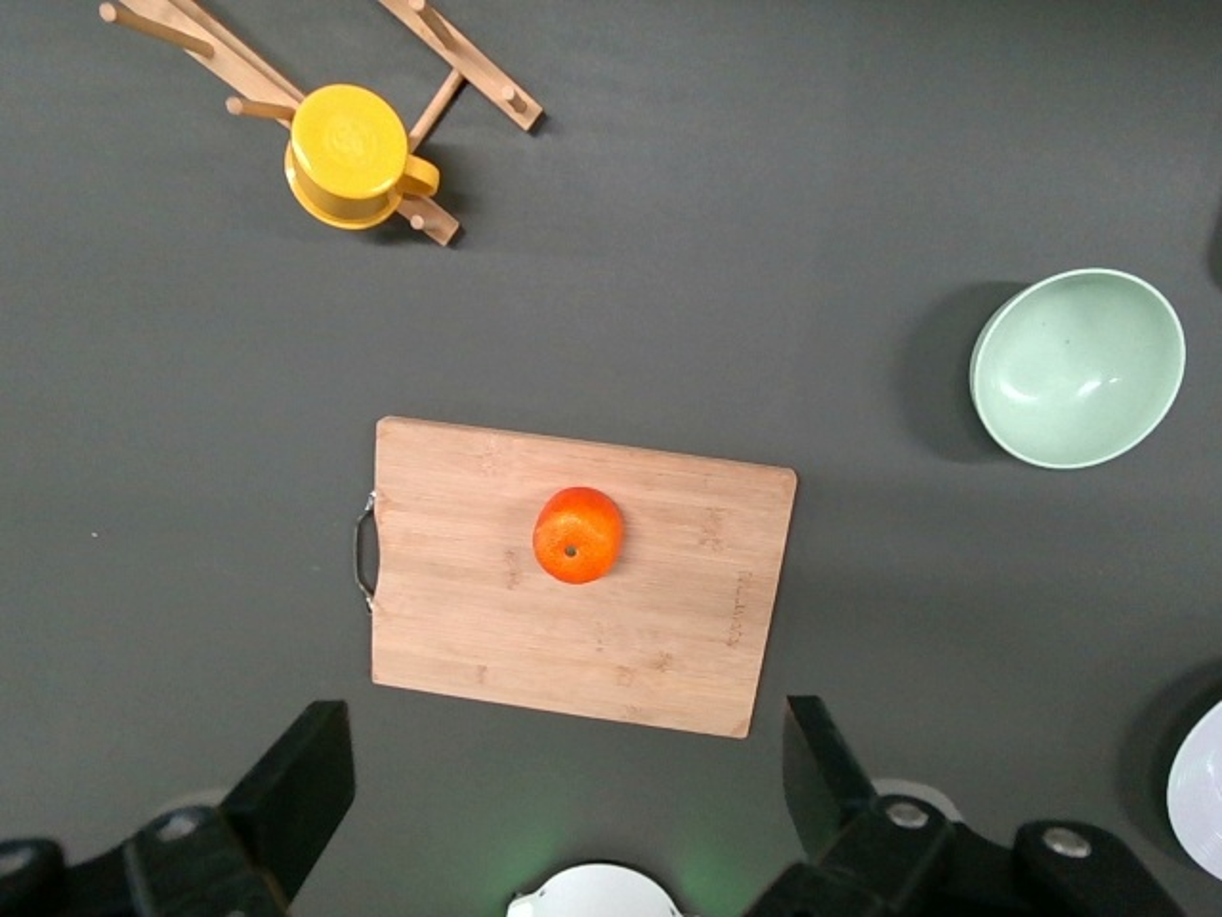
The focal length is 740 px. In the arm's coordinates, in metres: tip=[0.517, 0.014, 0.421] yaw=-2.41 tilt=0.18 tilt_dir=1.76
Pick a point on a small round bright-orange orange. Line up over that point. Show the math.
Small round bright-orange orange: pixel (575, 533)
Where the gripper would land: (653, 416)
Error right in the picture ≈ -0.054 m
Error up in the picture ≈ -0.074 m
Picture right, in the arm's axes = (cos(yaw), sin(yaw)) = (cos(-2.41), sin(-2.41)) = (-0.744, -0.668)
Picture up, in the arm's axes = (-sin(yaw), cos(yaw)) = (0.668, -0.744)
Move = error right * picture right + error up * picture up = -0.054 * (-0.744, -0.668) + (-0.074) * (0.668, -0.744) = (-0.009, 0.091) m
New position = tip + move = (0.517, 0.014) + (-0.009, 0.091) = (0.508, 0.105) m
Length of the move = sqrt((-0.009)^2 + 0.091^2) = 0.091 m
Lined up already (within 0.02 m)? 0.091 >= 0.02, so no
